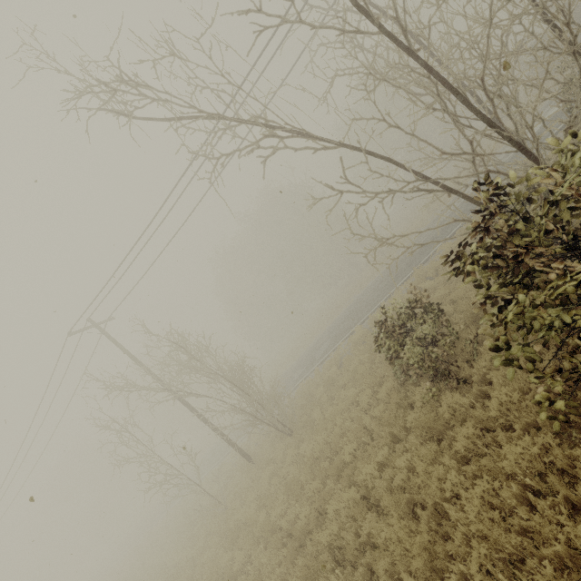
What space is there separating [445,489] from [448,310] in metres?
5.90

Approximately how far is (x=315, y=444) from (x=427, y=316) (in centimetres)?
629

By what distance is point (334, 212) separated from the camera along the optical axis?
89.5 ft

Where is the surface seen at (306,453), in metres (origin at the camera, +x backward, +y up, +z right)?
(-11.20, -6.28, 0.61)

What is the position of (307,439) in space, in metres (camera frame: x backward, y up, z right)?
(-12.14, -6.24, 0.70)

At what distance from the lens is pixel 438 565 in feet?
14.9

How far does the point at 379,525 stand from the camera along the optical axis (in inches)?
239

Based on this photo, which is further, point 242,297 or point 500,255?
point 242,297

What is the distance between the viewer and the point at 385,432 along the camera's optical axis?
813cm

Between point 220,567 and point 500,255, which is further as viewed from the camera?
point 220,567

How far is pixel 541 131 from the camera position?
15.5m

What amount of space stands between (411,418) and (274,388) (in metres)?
8.92

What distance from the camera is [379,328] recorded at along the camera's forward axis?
814cm

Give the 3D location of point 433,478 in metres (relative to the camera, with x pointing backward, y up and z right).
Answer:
(-5.55, -3.60, 2.73)

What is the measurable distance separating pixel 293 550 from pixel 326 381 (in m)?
7.63

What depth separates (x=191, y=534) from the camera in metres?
15.8

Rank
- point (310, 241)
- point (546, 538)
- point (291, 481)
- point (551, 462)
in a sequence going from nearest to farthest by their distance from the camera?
1. point (546, 538)
2. point (551, 462)
3. point (291, 481)
4. point (310, 241)

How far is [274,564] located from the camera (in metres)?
8.17

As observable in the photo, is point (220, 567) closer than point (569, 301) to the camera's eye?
No

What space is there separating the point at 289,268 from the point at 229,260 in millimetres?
11277

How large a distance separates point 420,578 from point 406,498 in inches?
65.2

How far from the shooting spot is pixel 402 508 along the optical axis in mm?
6008

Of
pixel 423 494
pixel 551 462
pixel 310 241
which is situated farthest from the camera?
pixel 310 241
